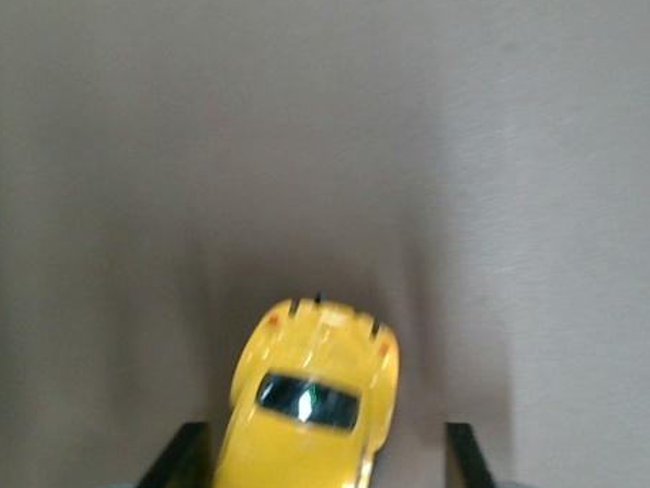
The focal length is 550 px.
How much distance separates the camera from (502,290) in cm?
16.3

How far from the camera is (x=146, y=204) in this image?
0.17 m

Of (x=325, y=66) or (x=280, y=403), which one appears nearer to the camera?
(x=280, y=403)

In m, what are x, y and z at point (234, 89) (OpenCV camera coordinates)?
(-0.027, -0.047, 0.169)

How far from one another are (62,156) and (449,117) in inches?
4.71

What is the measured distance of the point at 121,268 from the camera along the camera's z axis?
175mm

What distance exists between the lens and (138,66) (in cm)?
17.1

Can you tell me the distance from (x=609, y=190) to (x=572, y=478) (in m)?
0.09

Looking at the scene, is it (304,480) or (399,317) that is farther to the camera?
(399,317)

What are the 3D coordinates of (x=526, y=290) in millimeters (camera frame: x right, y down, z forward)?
(61, 14, 163)

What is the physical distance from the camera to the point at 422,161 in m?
0.16

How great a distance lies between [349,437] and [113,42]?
0.14 meters

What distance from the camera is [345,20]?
0.16m

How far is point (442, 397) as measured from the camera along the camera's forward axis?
167mm

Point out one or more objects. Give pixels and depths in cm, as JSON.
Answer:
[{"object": "car", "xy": [307, 451], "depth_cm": 13.4}]

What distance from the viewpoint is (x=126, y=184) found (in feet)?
0.57

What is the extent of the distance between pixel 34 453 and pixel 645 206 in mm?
204

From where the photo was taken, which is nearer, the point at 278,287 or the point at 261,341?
the point at 261,341
